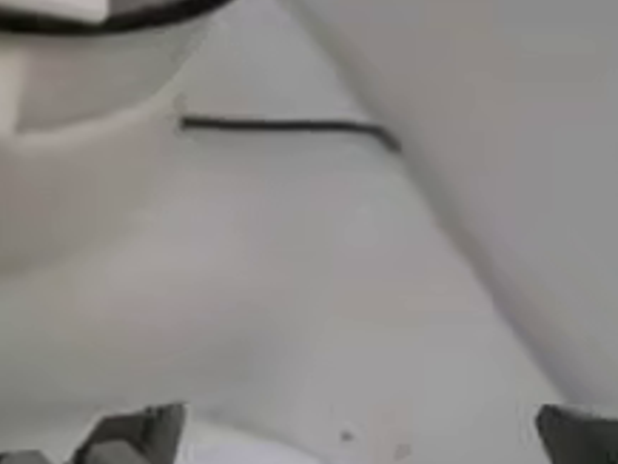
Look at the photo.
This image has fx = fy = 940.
Operator: How far off is the surface at (112,254) from whoever took this picture? Answer in cm.
Robot: About 45.0 cm.
Operator: i need the depth for the surface at (252,61)
Answer in cm.
Robot: About 58.4 cm.
Operator: Estimate the distance between the camera and the surface at (343,459). Answer in cm.
Robot: About 42.9 cm.
Operator: Quick one: the surface at (86,348) nearer the lens than the surface at (485,362)?
Robot: Yes.
Operator: Kindly provide the distance between the surface at (252,61) and the surface at (485,362). Answer in cm.
Robot: About 23.5 cm.
